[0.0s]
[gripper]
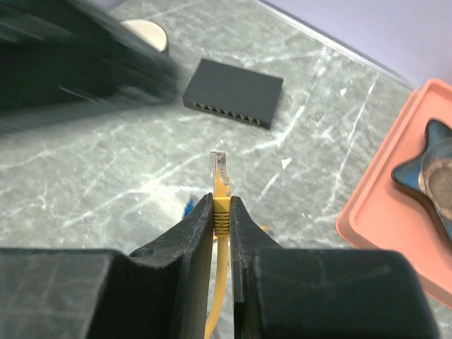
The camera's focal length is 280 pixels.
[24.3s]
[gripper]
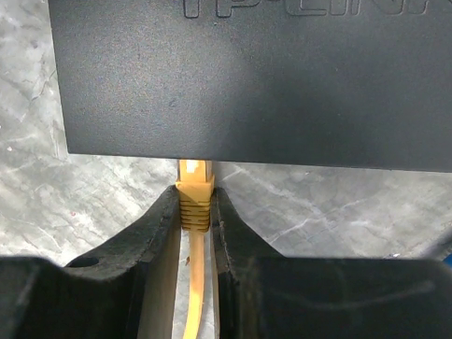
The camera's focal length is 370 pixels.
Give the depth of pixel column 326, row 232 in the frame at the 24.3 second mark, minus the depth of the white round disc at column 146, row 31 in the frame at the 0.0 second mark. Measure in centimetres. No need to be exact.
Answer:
-36 cm
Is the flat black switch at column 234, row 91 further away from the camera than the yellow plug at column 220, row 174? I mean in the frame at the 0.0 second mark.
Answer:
yes
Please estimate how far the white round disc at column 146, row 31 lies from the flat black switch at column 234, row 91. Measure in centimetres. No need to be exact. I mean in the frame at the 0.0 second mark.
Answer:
20 cm
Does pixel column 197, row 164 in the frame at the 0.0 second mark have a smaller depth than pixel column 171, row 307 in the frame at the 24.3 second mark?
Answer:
no
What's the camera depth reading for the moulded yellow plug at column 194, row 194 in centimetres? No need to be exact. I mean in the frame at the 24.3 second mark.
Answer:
14 cm
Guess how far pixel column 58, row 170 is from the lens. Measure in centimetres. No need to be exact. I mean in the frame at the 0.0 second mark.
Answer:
44 cm
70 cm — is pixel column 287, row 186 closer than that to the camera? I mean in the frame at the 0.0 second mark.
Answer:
yes
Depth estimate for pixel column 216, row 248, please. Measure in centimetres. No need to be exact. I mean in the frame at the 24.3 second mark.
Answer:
9 cm
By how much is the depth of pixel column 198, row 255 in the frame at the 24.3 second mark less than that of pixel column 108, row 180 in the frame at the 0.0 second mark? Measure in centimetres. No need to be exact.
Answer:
29 cm
